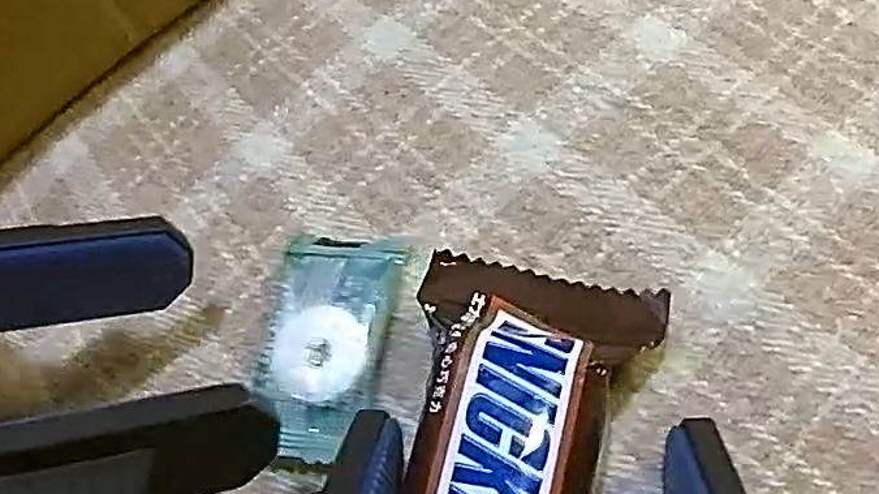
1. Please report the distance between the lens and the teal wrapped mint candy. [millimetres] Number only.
140
